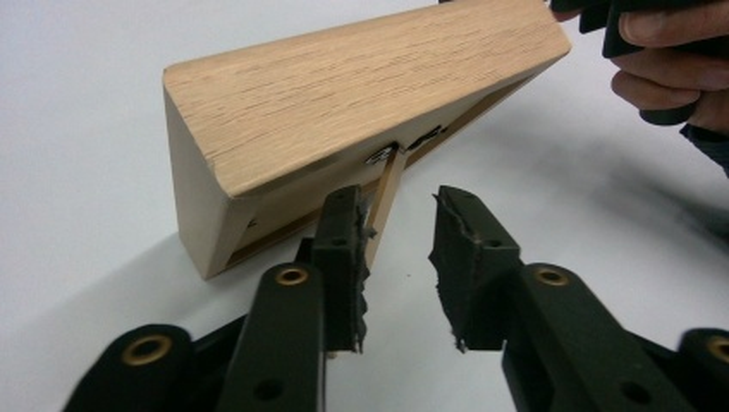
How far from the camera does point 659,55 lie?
176mm

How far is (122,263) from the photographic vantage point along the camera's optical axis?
167mm

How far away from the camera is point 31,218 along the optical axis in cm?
17.2

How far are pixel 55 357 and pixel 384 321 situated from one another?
13.0 cm

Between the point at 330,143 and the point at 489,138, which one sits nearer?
the point at 330,143

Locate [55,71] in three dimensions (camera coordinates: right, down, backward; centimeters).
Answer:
(-19.4, -8.5, -23.3)

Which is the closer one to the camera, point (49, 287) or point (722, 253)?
point (49, 287)

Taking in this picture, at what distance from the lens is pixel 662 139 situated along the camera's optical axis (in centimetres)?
31.0

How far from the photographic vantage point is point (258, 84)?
0.065 metres

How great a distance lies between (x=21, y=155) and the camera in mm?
191

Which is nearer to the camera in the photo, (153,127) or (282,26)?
(153,127)

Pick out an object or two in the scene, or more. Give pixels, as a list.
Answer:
- thin wooden strut (384,199)

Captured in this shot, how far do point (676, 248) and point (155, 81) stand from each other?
1.154 ft

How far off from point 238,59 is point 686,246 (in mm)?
292

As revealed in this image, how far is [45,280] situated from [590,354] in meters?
0.197

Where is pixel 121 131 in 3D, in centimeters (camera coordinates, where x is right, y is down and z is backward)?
(-14.0, -4.3, -21.3)

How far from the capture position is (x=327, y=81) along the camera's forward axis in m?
0.071

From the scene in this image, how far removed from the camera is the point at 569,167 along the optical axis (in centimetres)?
26.5
